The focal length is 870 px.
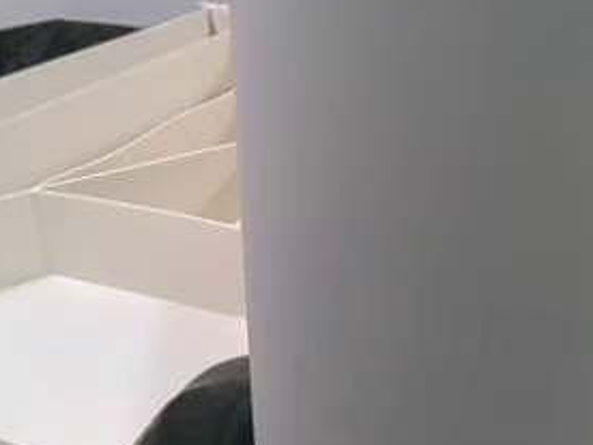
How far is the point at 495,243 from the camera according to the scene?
0.167 ft

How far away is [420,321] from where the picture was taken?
0.172 feet

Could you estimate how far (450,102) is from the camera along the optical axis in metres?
0.052

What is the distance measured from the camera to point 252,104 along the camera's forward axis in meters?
0.057

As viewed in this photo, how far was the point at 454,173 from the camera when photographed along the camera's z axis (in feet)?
0.169

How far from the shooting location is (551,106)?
0.051 meters

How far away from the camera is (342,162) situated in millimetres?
54

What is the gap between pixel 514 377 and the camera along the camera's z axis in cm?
5.1

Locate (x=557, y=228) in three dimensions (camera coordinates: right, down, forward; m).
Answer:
(0.015, 0.000, 0.050)

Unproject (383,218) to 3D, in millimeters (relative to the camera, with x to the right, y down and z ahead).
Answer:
(5, 0, 53)

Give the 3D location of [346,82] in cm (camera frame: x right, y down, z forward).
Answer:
(0.3, -0.8, 5.4)

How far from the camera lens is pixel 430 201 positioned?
52 millimetres

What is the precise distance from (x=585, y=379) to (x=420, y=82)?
0.020 meters
